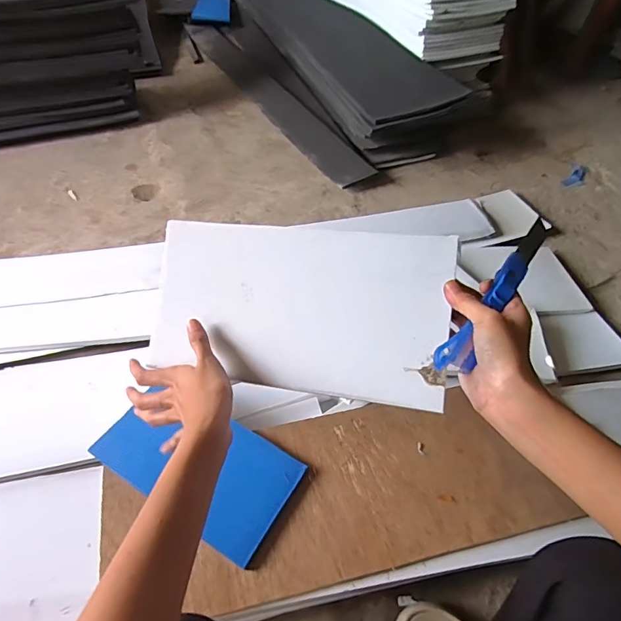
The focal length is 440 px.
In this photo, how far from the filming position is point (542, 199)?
1.200 m

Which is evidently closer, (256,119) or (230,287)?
(230,287)

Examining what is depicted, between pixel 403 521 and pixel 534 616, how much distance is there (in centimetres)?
31.2

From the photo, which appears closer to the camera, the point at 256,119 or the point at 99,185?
the point at 99,185

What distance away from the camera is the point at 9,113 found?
4.783ft

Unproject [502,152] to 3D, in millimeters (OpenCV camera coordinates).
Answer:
(585, -479, 1349)

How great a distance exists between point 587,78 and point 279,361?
75.54 inches

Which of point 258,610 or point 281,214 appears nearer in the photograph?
point 258,610

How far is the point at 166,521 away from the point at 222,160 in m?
1.245

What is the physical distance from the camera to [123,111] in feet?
4.902

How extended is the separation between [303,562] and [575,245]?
3.184 feet

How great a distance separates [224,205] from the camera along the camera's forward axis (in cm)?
120.6

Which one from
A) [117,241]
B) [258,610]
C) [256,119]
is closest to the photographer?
[258,610]

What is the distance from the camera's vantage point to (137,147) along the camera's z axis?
1.422m

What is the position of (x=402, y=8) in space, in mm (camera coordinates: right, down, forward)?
(273, -895, 1320)

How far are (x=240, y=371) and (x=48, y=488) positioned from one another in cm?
46.9

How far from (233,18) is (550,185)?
1673mm

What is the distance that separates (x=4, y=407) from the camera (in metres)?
0.775

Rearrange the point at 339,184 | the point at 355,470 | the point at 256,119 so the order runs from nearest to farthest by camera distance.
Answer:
the point at 355,470 < the point at 339,184 < the point at 256,119

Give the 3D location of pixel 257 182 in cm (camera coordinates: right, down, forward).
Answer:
(-15.1, -36.8, 127.4)

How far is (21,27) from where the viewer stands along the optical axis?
1266 mm

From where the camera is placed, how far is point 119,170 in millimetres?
1348

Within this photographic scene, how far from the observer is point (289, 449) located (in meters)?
0.660
